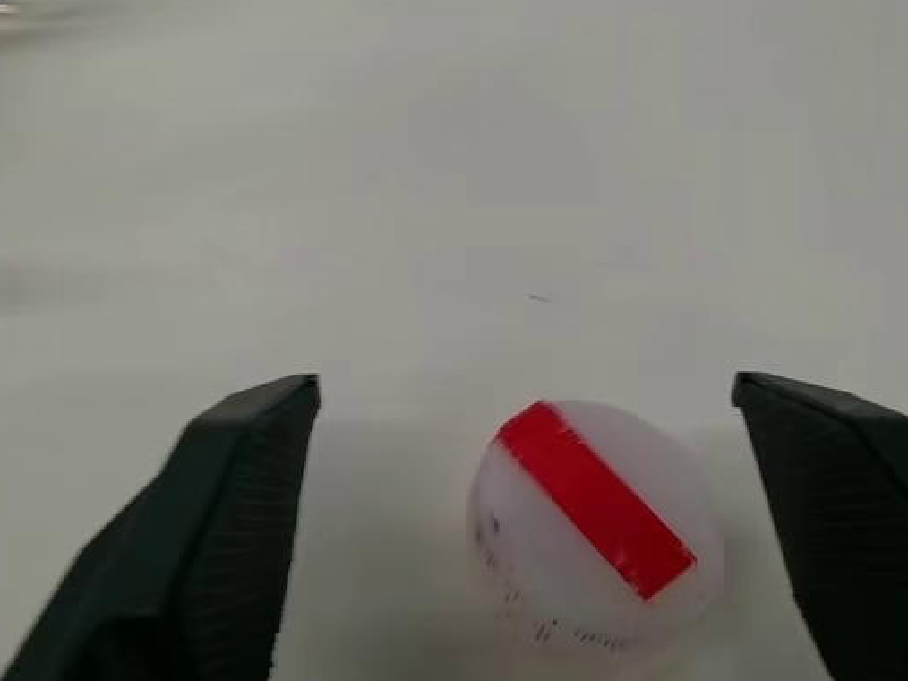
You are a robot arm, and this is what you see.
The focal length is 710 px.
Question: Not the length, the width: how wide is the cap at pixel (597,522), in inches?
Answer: 1.3 inches

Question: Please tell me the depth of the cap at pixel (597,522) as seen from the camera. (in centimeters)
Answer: 9.1 centimeters

